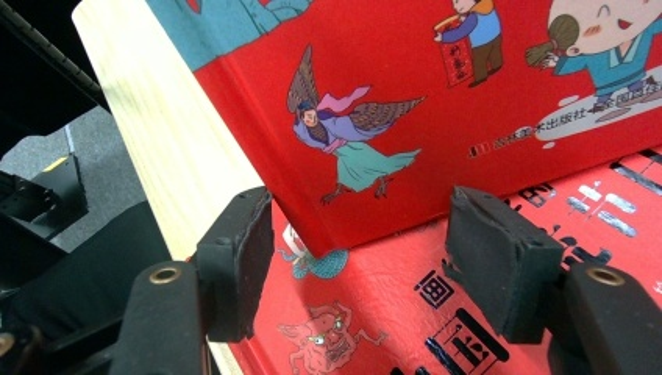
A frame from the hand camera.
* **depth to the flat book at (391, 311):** 0.099 meters
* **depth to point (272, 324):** 0.110 meters
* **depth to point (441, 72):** 0.076 meters
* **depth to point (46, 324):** 0.227 meters
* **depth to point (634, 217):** 0.091 meters
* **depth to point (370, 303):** 0.102 meters
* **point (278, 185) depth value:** 0.088 meters
